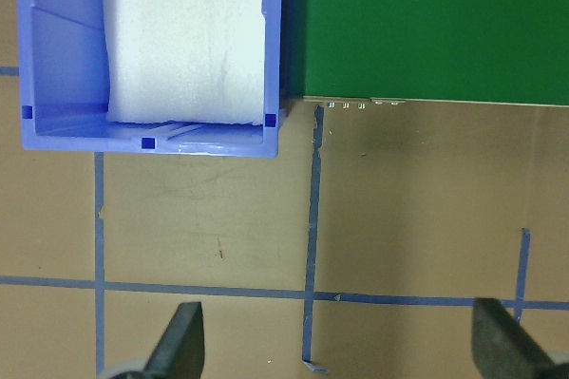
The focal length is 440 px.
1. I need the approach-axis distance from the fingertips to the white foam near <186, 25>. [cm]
Roughly 29.1 centimetres.
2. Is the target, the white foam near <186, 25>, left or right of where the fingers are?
Left, no doubt.
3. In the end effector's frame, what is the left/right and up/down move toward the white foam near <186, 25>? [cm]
You'd move 12.6 centimetres to the left and 15.1 centimetres up.
